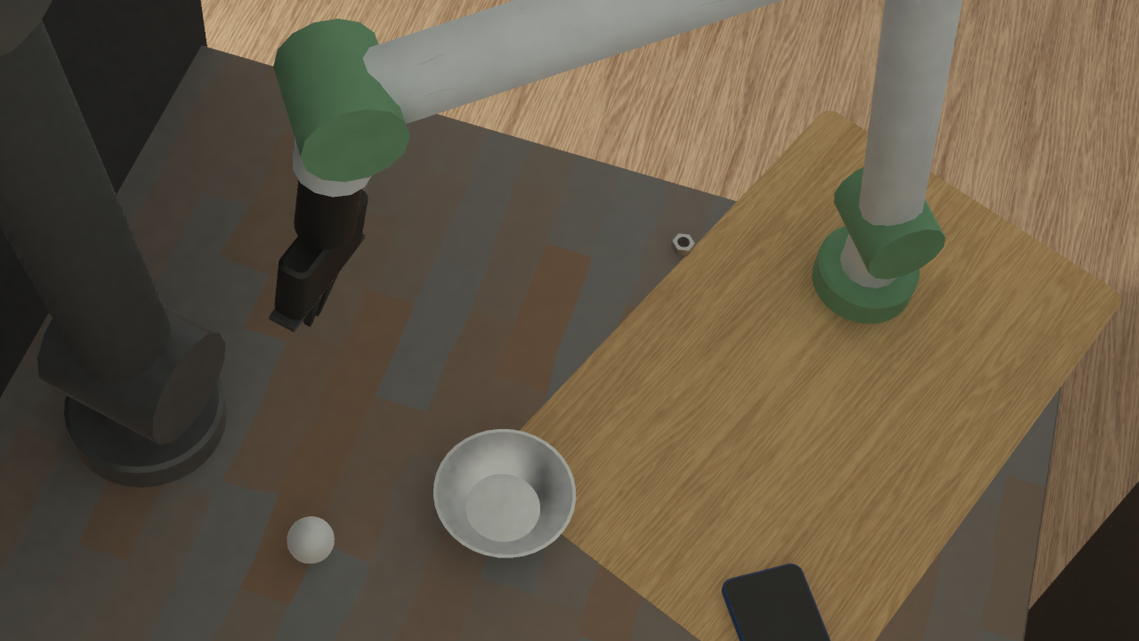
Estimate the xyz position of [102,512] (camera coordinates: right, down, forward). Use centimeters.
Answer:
(-40.1, 16.5, 140.1)

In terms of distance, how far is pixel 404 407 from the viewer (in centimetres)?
148.3

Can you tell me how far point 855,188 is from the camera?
1.499m

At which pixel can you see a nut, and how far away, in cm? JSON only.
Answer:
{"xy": [685, 240], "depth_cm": 160.4}

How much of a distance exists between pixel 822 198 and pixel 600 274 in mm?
252

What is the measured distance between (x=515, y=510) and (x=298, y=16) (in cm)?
148.6

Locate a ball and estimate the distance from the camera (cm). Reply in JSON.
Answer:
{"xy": [311, 539], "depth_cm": 136.4}

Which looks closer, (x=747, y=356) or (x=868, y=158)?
(x=868, y=158)

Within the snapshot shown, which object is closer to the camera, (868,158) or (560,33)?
(560,33)

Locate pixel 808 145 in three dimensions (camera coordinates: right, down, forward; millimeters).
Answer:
(247, -181, 1690)

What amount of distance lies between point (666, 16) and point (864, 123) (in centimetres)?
162.7

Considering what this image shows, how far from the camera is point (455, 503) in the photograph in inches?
56.02

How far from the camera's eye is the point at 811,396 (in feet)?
5.012

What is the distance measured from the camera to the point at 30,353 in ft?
4.846

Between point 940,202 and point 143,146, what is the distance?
2.633ft

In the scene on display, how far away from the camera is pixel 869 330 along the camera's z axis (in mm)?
1573

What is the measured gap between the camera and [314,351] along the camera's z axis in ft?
4.940

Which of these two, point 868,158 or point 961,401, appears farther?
point 961,401

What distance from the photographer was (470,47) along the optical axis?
1.104m
